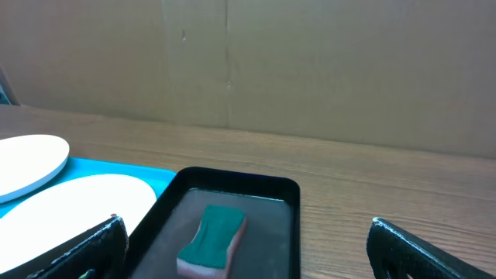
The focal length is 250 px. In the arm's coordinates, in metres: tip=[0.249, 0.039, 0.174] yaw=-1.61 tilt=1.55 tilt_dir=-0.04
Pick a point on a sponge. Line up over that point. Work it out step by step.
Sponge: pixel (205, 256)
Spot straight below the gripper: below the picture
Offset right in the picture ~ -0.039 m
Offset up in the picture ~ 0.116 m
Picture right, in the arm's axes = (cos(yaw), sin(yaw)) = (cos(-1.61), sin(-1.61)) = (-0.039, -0.999)
Picture up, in the arm's axes = (-sin(yaw), cos(yaw)) = (0.999, -0.039)
Move = offset right * picture right + offset up * picture up = -0.039 * (-0.039, -0.999) + 0.116 * (0.999, -0.039) = (0.117, 0.034) m
New position = tip + move = (0.249, 0.039) + (0.117, 0.034) = (0.366, 0.073) m
Length of the move = sqrt(0.117**2 + 0.034**2) = 0.122 m
Lined up before the move (within 0.02 m)? 0.122 >= 0.02, so no
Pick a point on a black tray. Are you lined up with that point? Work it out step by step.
Black tray: pixel (264, 194)
Spot straight below the gripper: below the picture
Offset right in the picture ~ 0.032 m
Offset up in the picture ~ 0.247 m
Picture right, in the arm's axes = (cos(yaw), sin(yaw)) = (cos(-1.61), sin(-1.61)) = (-0.039, -0.999)
Picture up, in the arm's axes = (-sin(yaw), cos(yaw)) = (0.999, -0.039)
Move = offset right * picture right + offset up * picture up = 0.032 * (-0.039, -0.999) + 0.247 * (0.999, -0.039) = (0.246, -0.042) m
New position = tip + move = (0.249, 0.039) + (0.246, -0.042) = (0.495, -0.003) m
Length of the move = sqrt(0.246**2 + (-0.042)**2) = 0.250 m
Lined up (within 0.02 m)? 0.250 >= 0.02, so no
